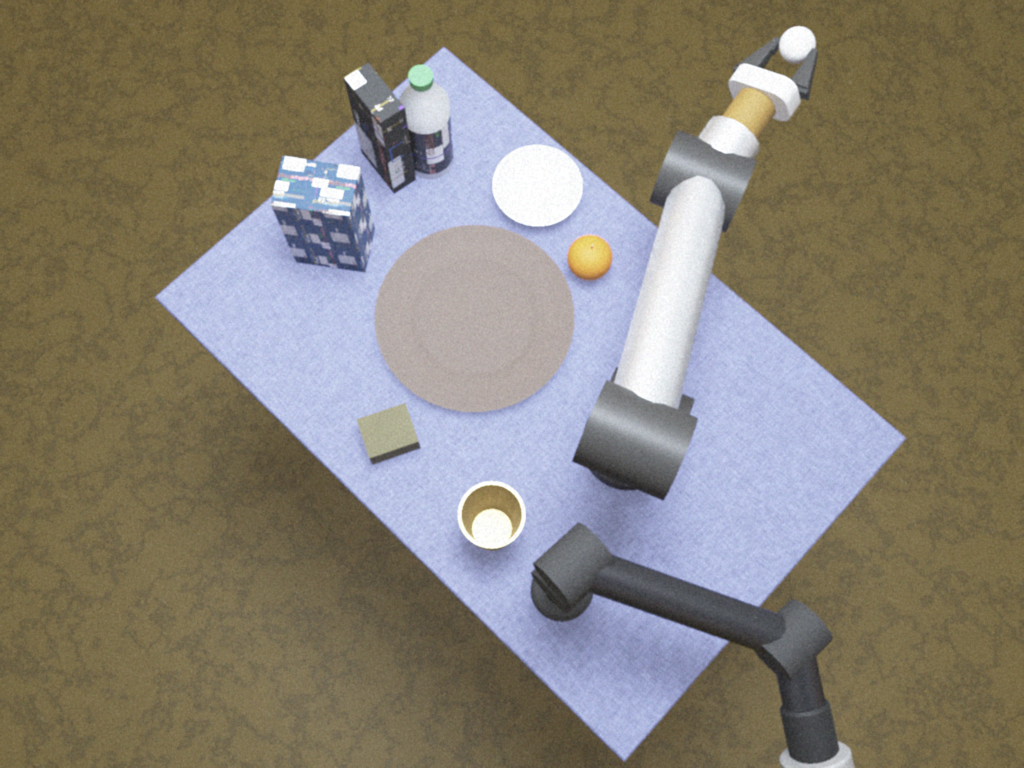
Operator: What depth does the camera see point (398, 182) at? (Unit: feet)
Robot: 4.8 feet
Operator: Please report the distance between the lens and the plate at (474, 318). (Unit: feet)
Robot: 4.6 feet
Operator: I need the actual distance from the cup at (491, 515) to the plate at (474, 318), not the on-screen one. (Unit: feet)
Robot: 0.9 feet
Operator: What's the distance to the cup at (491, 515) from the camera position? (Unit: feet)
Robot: 4.4 feet
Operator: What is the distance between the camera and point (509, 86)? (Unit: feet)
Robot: 8.4 feet
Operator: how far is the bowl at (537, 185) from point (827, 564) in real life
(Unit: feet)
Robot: 3.9 feet
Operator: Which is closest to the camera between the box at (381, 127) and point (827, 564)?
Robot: The box at (381, 127)
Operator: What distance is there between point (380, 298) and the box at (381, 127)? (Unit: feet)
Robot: 0.8 feet
